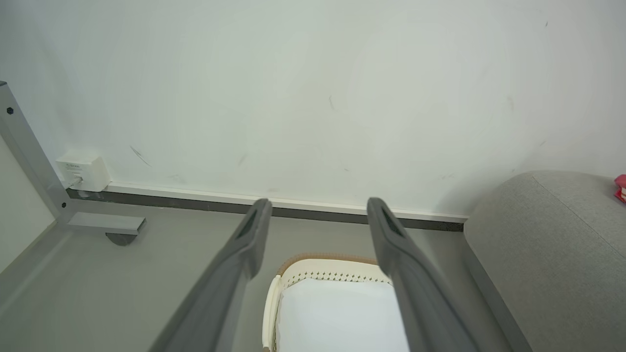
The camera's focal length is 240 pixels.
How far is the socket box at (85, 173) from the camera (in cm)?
62.4
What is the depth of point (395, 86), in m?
0.538
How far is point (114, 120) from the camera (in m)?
0.567
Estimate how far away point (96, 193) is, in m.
0.680
